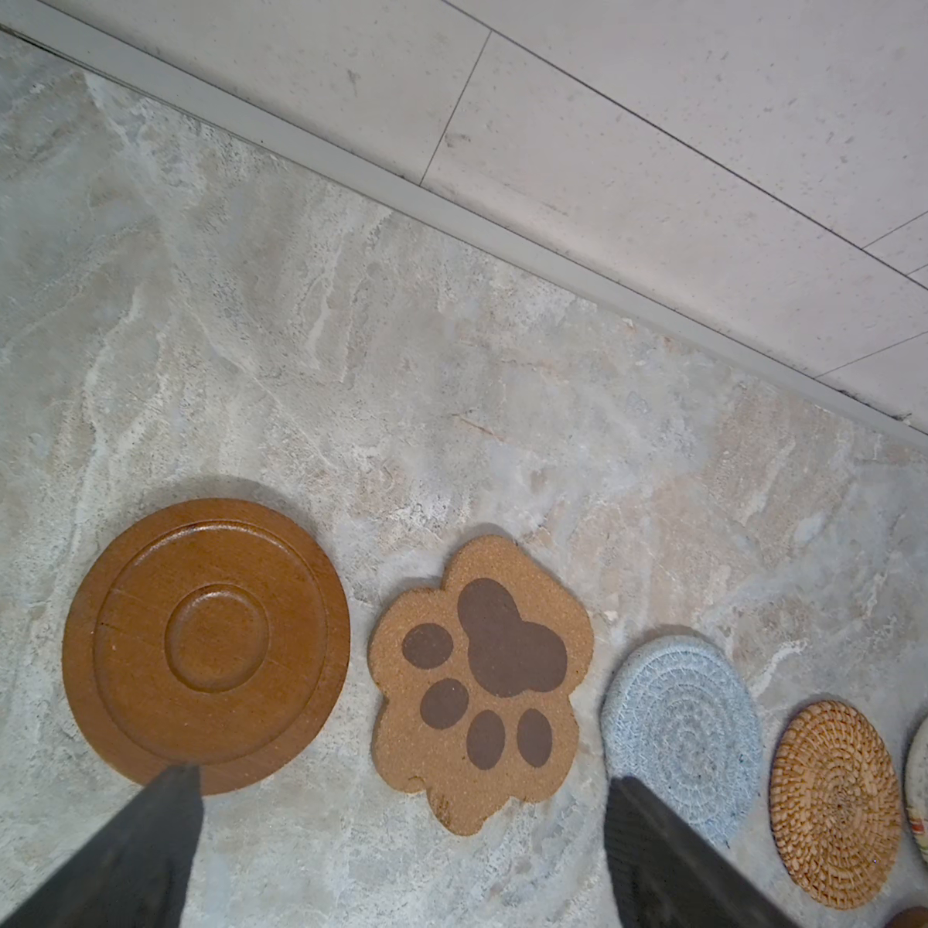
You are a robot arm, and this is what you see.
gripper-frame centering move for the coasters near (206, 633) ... Left: 83 mm, then down: 59 mm.
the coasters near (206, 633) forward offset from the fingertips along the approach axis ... 103 mm.
